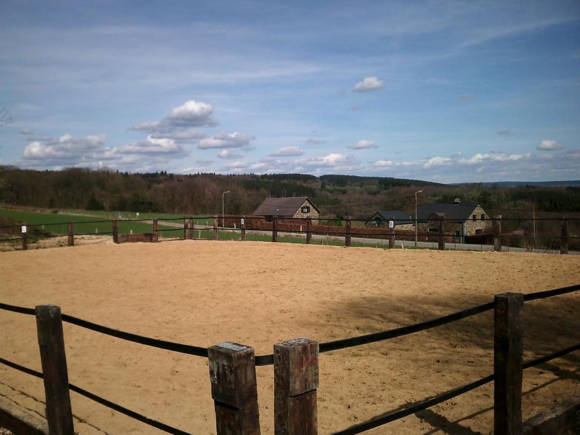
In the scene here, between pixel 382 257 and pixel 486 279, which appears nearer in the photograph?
pixel 486 279

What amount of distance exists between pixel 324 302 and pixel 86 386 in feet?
14.5

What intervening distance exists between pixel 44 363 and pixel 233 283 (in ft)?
24.7

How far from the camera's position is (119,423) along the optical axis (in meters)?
4.23

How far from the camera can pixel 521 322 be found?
246cm

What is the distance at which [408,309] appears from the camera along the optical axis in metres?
7.53

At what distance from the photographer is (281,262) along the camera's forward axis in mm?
12602

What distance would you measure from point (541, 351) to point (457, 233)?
4870 cm

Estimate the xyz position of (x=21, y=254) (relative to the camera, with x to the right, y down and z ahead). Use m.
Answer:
(-9.26, 1.27, 15.34)

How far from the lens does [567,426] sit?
9.02 feet

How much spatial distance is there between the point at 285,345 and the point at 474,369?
4.16 metres

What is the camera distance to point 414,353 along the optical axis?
18.8 feet

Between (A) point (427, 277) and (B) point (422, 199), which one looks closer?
(A) point (427, 277)

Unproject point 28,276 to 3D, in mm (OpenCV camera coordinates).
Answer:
(-7075, 1587, 12023)

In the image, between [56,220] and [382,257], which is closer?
[382,257]

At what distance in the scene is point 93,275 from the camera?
1177cm

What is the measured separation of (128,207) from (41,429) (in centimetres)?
7769

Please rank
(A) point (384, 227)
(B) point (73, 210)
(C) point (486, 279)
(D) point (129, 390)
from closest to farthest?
(D) point (129, 390), (C) point (486, 279), (A) point (384, 227), (B) point (73, 210)

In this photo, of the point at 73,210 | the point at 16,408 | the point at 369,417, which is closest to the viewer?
the point at 16,408

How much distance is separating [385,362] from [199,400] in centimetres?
229

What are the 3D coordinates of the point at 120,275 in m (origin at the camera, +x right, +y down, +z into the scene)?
(-4.49, 1.54, 11.77)

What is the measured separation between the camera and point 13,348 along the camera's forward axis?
21.2 feet

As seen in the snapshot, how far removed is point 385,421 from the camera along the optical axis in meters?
2.12
